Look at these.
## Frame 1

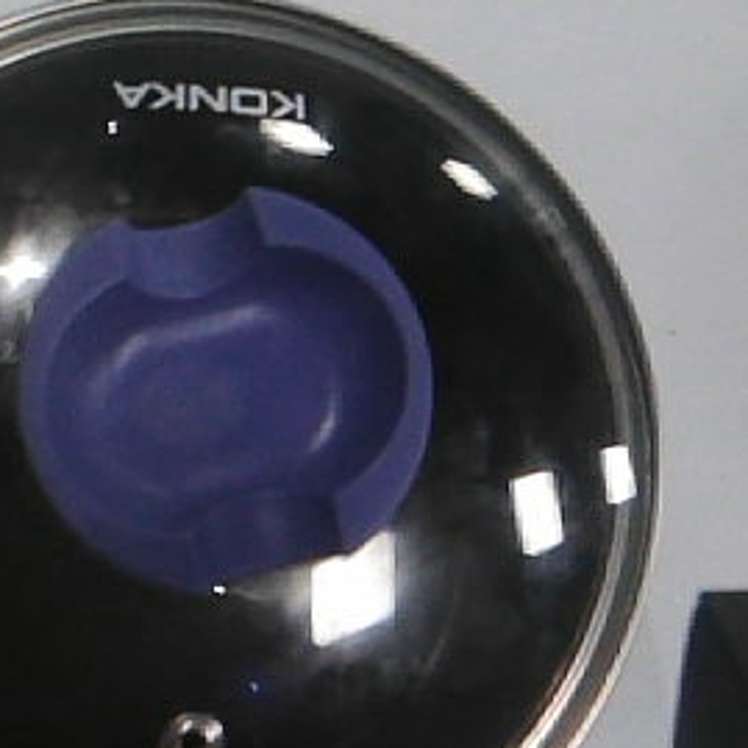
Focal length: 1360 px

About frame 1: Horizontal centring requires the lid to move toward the right.
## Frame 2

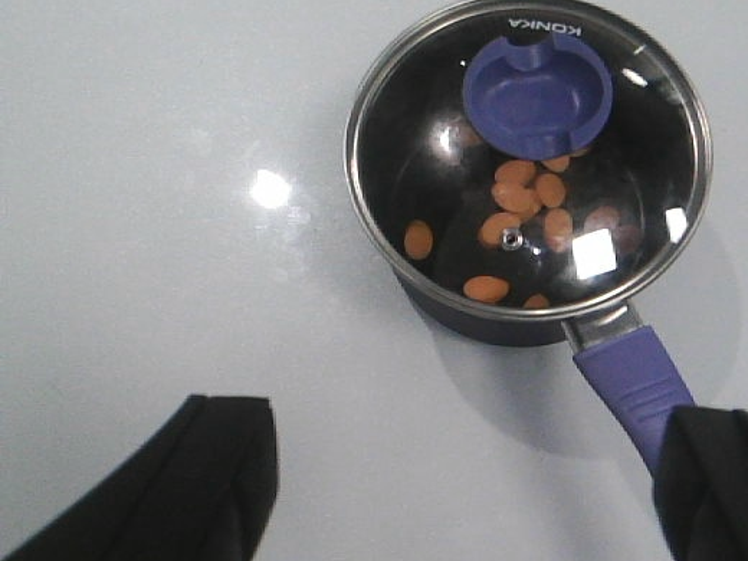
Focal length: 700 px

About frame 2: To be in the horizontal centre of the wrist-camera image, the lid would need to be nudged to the left.
